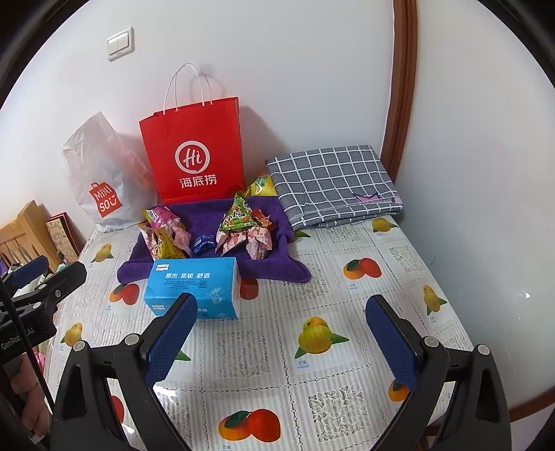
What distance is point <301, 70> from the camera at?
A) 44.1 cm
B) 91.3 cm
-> A
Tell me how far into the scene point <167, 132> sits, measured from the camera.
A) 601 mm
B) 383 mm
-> B
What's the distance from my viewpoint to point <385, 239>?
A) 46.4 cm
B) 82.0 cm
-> A
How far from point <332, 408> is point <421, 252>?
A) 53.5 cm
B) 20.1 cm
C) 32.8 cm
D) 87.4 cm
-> A
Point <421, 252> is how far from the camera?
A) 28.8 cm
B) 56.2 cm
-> B
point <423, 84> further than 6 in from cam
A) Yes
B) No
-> A
